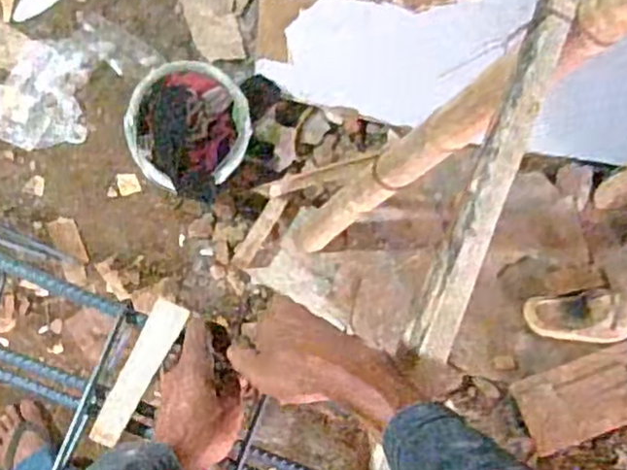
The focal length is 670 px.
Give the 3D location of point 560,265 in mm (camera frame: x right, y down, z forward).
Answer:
(505, 88, 1665)

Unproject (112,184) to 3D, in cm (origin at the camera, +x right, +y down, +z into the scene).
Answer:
(-44.4, -11.0, 146.6)

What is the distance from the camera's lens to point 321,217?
1.51 m

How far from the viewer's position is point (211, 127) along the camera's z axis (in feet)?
4.70

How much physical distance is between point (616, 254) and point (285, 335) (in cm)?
134.9

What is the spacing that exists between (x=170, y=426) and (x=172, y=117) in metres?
0.99

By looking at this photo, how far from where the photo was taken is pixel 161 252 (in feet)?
4.75

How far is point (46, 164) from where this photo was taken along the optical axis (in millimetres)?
1432

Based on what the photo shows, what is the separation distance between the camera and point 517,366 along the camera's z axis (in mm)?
1566

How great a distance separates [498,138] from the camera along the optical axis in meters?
0.74

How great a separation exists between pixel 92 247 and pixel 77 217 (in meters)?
0.08

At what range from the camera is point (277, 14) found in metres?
1.65

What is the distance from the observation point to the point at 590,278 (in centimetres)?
167.7

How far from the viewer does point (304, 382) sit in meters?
0.52

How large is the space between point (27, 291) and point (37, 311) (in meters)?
0.04

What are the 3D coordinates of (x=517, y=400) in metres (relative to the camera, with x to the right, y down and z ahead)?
(0.400, 0.353, 1.498)

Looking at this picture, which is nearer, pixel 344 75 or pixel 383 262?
pixel 383 262

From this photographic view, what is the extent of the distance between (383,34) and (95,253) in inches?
32.68

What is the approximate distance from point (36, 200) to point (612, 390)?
4.255 ft
